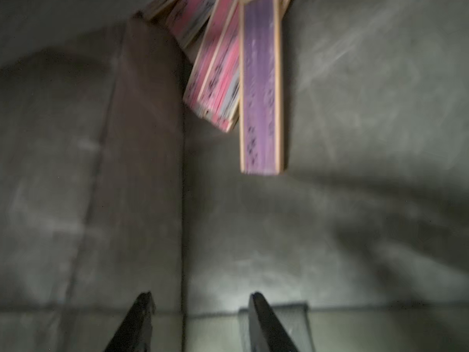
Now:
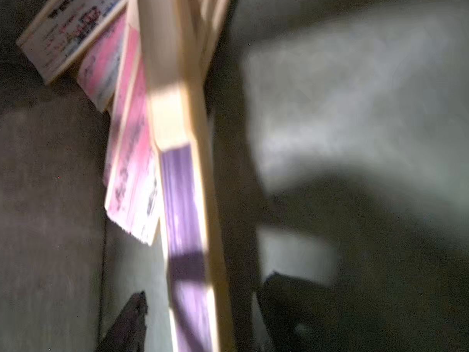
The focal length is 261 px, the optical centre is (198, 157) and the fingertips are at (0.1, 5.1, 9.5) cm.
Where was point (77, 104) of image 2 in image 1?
[167, 39]
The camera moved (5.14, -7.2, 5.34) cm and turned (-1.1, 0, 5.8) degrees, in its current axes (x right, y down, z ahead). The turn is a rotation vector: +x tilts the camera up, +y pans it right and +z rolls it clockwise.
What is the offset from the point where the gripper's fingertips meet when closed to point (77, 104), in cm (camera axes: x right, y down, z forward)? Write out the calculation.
In image 1: (167, 39)
Lens distortion: small
With the camera's turn undone = (167, 39) rotated by (1.1, 0, -5.8) degrees = (155, 37)
Shift in x = 155 − 77 = 78 px
Pixels from centre = 155 − 198 = -43 px
Depth = (focal length × move right − pixels from centre × move ahead) ÷ shift = (261 × 5.14 − (-43) × 5.34) ÷ 78 = (1341.54 − (-229.62)) ÷ 78 = 1571.16 ÷ 78 = 20.1 cm
Right of the camera ≈ -9.3 cm
Down from the camera ≈ -3.8 cm
Offset = (right, down, depth) − fingertips = (-9.3, -3.8, 20.1) − (0.1, 5.1, 9.5) = (-9.4, -8.9, 10.6) cm
Would the fingertips close on that exact spot? no
